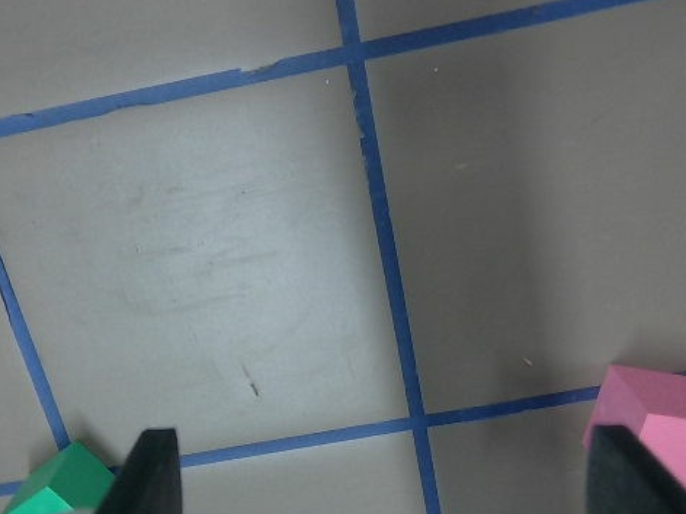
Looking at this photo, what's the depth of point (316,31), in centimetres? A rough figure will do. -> 37 centimetres
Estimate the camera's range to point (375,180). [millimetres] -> 398 millimetres
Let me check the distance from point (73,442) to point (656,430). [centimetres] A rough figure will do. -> 37 centimetres
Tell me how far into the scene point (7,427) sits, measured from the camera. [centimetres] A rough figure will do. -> 45 centimetres
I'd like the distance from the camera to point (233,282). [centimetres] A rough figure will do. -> 42 centimetres
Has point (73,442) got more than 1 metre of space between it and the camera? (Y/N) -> N
